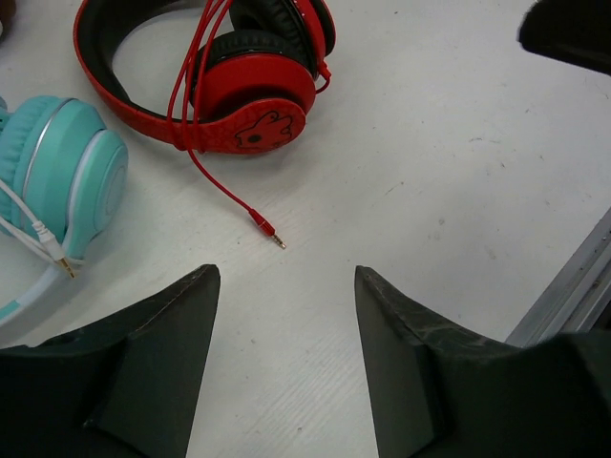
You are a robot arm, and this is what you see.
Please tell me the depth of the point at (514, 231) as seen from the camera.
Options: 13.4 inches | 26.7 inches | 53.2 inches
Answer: 13.4 inches
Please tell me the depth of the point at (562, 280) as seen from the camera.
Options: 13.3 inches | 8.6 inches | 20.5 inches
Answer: 13.3 inches
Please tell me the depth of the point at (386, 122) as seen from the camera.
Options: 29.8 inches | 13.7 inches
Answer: 13.7 inches
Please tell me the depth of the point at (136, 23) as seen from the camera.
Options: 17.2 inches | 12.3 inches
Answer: 12.3 inches
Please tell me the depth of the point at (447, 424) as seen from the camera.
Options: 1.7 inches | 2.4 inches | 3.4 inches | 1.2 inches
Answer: 2.4 inches
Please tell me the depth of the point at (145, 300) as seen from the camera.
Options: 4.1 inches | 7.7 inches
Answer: 4.1 inches
